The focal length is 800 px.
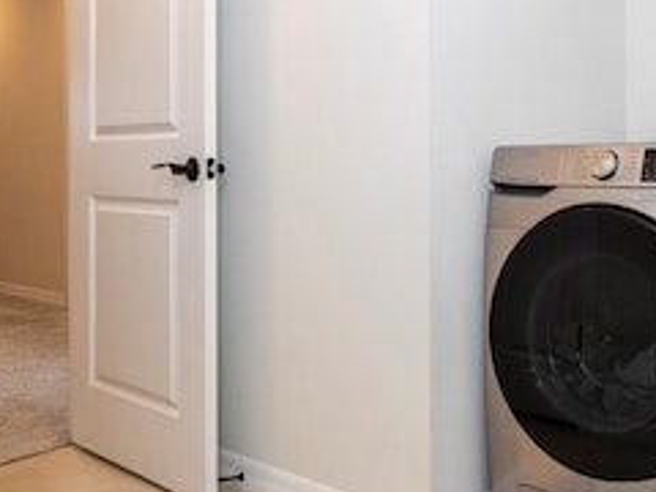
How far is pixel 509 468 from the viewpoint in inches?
71.8

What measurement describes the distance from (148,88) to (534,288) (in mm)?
1241

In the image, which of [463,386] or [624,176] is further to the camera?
[463,386]

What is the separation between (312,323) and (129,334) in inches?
25.5

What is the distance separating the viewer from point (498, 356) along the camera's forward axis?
5.91 ft

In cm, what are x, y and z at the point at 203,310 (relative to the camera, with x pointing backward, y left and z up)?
(-217, 29, -15)

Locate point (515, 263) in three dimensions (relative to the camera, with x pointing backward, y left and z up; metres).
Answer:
(-1.75, -0.42, -0.04)

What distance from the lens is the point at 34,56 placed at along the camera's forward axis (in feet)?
18.0

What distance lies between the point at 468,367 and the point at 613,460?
1.36 ft

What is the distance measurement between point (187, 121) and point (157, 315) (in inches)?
21.5

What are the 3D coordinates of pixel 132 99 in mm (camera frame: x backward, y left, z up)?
(-2404, 536, 428)

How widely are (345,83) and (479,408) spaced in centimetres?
84

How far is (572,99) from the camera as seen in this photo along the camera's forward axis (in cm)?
211

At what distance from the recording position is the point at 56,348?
4.25 metres

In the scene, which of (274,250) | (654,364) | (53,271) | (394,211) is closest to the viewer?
(654,364)

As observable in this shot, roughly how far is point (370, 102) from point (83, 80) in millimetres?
1150

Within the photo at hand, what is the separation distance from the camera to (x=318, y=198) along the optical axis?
6.68 ft

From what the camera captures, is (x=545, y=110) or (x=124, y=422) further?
(x=124, y=422)

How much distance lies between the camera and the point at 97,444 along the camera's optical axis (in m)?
2.66

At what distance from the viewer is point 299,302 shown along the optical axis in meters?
2.12

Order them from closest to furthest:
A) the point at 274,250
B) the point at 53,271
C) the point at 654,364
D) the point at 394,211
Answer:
the point at 654,364 → the point at 394,211 → the point at 274,250 → the point at 53,271

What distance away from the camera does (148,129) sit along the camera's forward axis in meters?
2.36

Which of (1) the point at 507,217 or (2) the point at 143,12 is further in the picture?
(2) the point at 143,12
